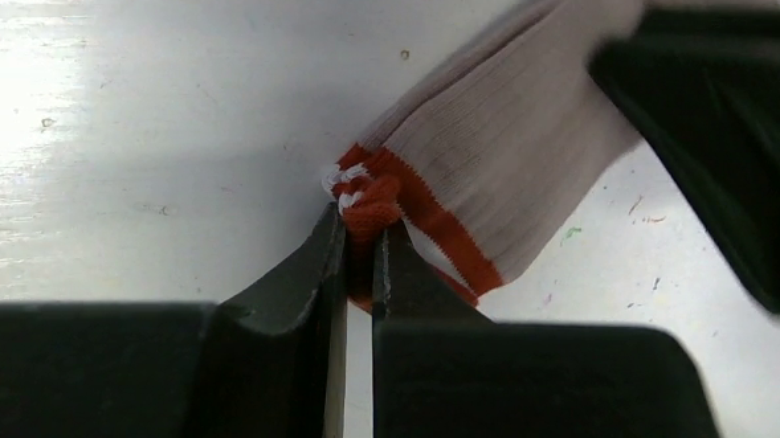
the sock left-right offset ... 0.04 m right
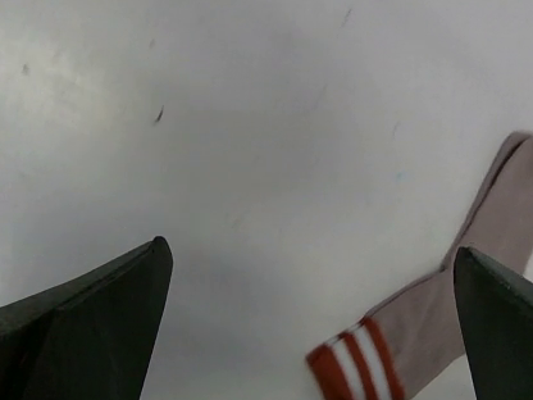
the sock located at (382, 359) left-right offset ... 0.04 m right
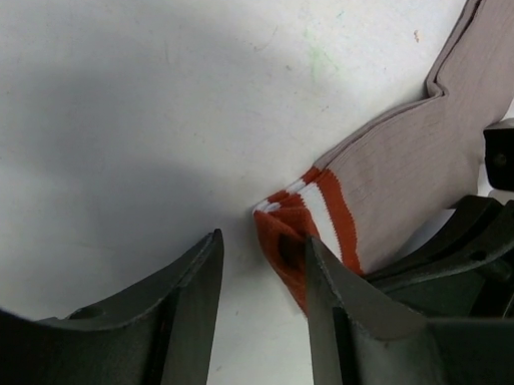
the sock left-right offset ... 0.08 m right
